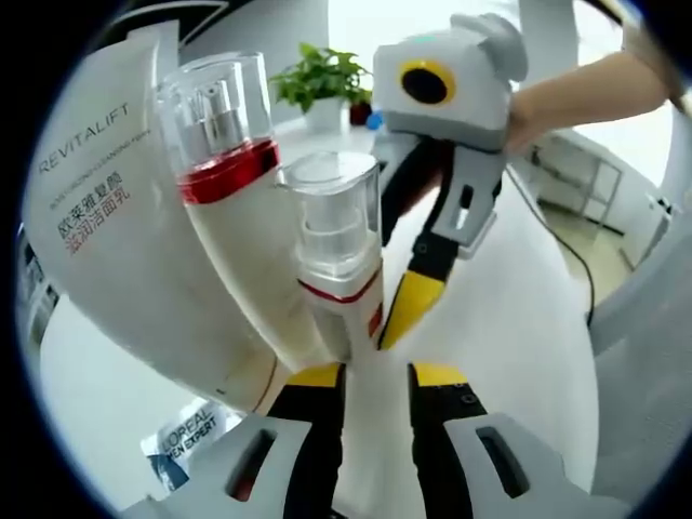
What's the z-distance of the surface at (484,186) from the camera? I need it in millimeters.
107 millimeters
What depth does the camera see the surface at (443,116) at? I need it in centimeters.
9.6 centimeters
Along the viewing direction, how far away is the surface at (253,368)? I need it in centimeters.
8.7 centimeters
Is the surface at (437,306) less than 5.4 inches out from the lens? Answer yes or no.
no
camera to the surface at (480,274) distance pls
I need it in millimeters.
194 millimeters
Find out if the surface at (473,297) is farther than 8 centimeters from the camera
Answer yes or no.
yes
